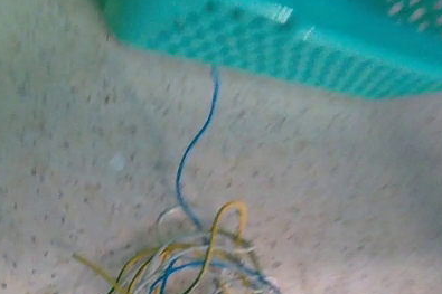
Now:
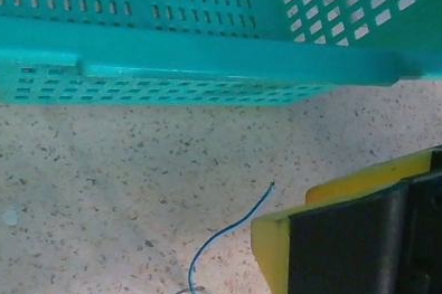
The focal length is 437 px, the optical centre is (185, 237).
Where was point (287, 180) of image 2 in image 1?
[361, 174]
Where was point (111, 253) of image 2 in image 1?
[204, 215]
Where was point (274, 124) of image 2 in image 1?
[358, 117]
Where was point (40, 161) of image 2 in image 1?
[151, 111]
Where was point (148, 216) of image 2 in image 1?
[240, 185]
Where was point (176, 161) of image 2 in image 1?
[270, 136]
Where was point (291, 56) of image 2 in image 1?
out of view
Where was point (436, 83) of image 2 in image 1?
out of view
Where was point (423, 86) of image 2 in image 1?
out of view
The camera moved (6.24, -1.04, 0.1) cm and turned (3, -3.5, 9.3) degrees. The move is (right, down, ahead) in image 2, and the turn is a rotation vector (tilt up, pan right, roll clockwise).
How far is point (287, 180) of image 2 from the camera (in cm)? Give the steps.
Same point in image 1: (361, 174)
Lens distortion: small
Without the rotation = (361, 174) rotated by (-3, 3.5, -9.3) degrees = (380, 166)
Shift in x = 380 - 287 = 93 px
Pixels from centre = 380 - 185 = 195 px
Depth = (focal length * move right - pixels from centre * move ahead) / shift = (437 * 6.24 - 195 * 0.1) / 93 = (2726.88 - 19.5) / 93 = 2707.38 / 93 = 29.1 cm
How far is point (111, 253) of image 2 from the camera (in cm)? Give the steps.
Same point in image 1: (204, 215)
Lens distortion: small
Without the rotation = (204, 215) rotated by (-3, 3.5, -9.3) degrees = (229, 233)
Shift in x = 229 - 111 = 118 px
Pixels from centre = 229 - 185 = 44 px
Depth = (focal length * move right - pixels from centre * move ahead) / shift = (437 * 6.24 - 44 * 0.1) / 118 = (2726.88 - 4.4) / 118 = 2722.48 / 118 = 23.1 cm
